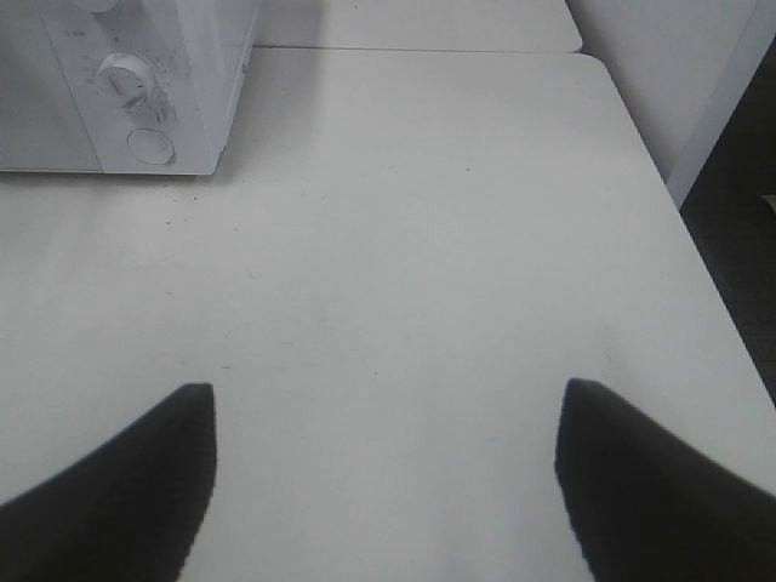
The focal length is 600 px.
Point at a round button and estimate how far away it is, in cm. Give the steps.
Pixel: (149, 144)
Endpoints: (129, 146), (172, 146)
Size in pixels = 172 - 129 = 43 px
Physical size ≈ 3.4 cm
Distance = focal length × physical size / size in pixels = 600 × 3.4 / 43 = 47.4 cm
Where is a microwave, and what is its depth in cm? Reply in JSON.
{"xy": [117, 85], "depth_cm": 43.1}
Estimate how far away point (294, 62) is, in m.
0.669
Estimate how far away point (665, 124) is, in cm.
58.8
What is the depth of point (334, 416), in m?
0.382
